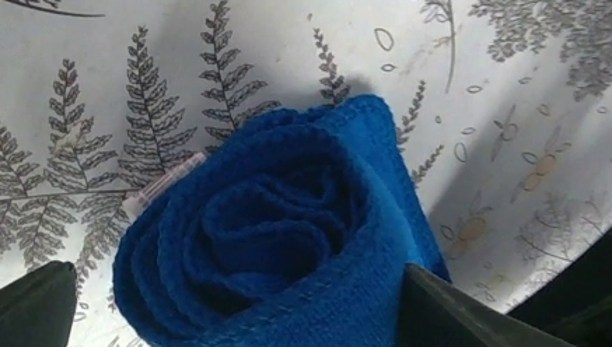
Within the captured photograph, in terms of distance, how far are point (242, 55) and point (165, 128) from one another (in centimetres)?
2.6

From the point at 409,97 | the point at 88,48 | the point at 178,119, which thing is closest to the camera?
the point at 88,48

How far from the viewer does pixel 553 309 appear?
8.04 inches

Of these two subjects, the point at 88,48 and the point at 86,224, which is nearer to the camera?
the point at 88,48

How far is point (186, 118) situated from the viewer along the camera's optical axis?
15.0 cm

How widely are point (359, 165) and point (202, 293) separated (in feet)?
0.157

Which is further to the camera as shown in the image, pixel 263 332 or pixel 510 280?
pixel 510 280

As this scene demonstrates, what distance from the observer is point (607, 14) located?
21.0cm

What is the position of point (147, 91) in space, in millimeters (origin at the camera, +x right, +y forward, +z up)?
(-38, 142, 20)

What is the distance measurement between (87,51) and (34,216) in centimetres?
4.4

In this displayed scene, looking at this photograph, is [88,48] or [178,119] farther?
[178,119]

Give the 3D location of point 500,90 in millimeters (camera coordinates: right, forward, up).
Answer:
(62, 204, 27)

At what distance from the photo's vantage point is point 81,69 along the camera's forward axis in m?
0.131

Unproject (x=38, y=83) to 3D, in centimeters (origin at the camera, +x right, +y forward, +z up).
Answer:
(-5.9, 12.7, 2.0)

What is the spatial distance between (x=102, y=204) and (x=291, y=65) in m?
0.061

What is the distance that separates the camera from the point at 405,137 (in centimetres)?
19.4

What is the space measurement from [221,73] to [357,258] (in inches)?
2.20

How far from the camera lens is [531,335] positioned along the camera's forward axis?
0.332ft

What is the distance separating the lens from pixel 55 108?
132 mm

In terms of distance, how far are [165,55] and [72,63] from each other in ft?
0.071

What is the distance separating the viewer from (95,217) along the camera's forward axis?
0.498ft

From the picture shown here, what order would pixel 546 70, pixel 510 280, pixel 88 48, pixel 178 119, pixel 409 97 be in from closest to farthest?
pixel 88 48
pixel 178 119
pixel 409 97
pixel 546 70
pixel 510 280

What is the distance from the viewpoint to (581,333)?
0.646ft
